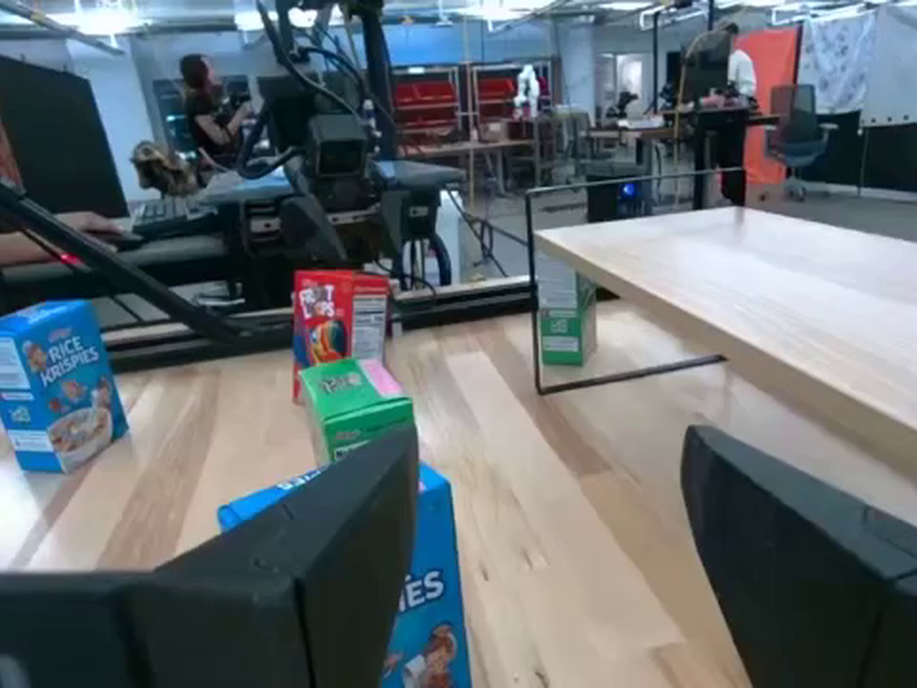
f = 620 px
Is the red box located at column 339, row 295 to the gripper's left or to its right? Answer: left
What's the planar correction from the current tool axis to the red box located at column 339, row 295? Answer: left 137 mm, down 79 mm
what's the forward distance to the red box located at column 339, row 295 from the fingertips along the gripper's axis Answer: 381 mm
